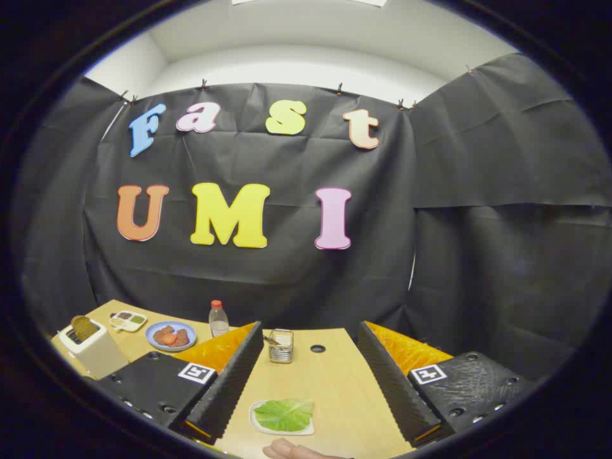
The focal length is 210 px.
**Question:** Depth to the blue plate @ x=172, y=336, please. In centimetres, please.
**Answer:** About 51.5 cm.

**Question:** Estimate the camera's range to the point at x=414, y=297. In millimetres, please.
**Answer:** Maybe 845 mm.

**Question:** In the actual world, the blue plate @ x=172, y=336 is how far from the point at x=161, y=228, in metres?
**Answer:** approx 0.556 m

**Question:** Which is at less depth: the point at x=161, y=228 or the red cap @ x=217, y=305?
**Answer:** That would be the red cap @ x=217, y=305.

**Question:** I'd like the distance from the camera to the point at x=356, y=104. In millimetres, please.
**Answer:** I'd estimate 901 mm.

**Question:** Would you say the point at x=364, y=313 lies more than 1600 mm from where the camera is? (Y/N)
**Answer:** N

